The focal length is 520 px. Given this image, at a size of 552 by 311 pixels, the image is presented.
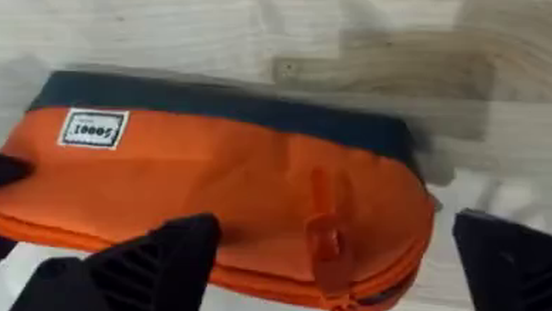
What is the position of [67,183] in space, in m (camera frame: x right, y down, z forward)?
(-0.098, 0.014, 0.257)

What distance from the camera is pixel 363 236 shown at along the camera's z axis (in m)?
0.21

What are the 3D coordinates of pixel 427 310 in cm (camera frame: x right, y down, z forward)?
(9.5, 9.7, 31.3)

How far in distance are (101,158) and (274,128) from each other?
86 millimetres

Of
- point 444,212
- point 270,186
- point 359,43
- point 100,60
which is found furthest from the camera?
point 100,60

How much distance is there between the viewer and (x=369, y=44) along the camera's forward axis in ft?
0.81

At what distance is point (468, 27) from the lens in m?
0.23

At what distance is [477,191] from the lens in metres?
0.26

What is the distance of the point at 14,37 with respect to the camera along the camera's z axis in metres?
0.32

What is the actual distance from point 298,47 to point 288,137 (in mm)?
49

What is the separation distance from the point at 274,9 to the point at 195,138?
0.239 ft

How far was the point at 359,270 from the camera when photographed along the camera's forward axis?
0.671ft

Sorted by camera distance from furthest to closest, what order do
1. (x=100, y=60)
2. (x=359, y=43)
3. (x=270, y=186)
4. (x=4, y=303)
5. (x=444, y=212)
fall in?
(x=4, y=303)
(x=100, y=60)
(x=444, y=212)
(x=359, y=43)
(x=270, y=186)

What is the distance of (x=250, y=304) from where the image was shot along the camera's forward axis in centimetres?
36.6

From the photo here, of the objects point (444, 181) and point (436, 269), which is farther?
point (436, 269)

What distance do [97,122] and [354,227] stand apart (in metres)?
0.14

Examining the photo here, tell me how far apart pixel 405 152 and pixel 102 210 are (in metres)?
0.14

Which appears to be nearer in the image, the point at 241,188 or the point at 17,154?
the point at 241,188

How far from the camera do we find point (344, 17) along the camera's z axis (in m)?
0.24

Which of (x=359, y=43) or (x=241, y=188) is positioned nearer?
(x=241, y=188)

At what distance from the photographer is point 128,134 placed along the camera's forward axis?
0.26 meters

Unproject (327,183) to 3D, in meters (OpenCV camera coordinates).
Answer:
(0.022, 0.012, 0.220)

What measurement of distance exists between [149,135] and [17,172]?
7.0cm
